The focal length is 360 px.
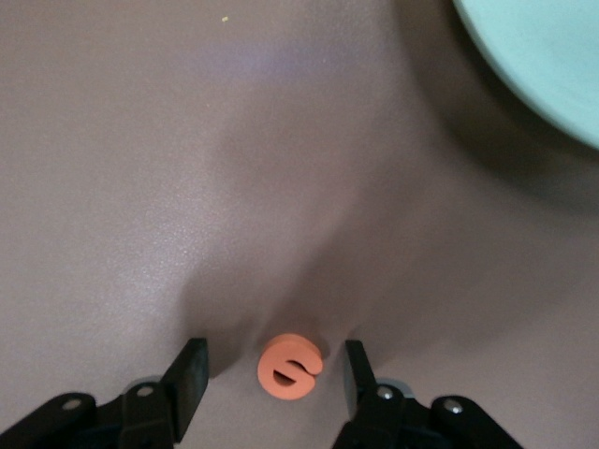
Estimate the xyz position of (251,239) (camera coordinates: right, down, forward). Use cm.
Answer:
(-2.1, 0.6, 14.9)

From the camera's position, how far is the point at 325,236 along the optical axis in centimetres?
14.9

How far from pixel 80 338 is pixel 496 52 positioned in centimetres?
19.1

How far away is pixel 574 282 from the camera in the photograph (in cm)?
15.2

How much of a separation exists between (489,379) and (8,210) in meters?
0.215

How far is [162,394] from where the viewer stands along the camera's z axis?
11.3cm

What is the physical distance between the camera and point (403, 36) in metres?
0.138

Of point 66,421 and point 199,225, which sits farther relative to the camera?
point 199,225

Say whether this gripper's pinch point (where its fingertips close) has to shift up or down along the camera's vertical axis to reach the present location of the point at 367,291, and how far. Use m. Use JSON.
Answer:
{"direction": "up", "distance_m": 0.032}

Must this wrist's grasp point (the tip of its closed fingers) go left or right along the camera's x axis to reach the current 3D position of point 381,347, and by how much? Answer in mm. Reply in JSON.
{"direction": "right", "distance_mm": 45}

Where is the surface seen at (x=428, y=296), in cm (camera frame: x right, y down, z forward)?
(5.3, 3.0, 15.2)

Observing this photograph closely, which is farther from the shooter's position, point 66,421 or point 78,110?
point 78,110

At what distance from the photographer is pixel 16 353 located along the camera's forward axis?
0.155 metres

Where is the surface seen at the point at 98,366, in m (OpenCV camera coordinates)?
(-0.088, 0.061, 0.156)

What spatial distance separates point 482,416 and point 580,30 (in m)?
0.140

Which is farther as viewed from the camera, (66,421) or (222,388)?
(222,388)

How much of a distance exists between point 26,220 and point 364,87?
147 millimetres

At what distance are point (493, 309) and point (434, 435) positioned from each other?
7.3 centimetres

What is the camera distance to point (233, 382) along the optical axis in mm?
157

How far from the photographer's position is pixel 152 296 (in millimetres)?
152

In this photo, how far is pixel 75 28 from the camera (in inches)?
5.43

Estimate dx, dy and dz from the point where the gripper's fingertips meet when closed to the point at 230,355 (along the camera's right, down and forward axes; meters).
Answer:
(-0.020, -0.004, -0.008)

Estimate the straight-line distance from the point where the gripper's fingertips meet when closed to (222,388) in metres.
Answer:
0.027

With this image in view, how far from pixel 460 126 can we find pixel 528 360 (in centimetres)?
10.5

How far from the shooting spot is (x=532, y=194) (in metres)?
0.146
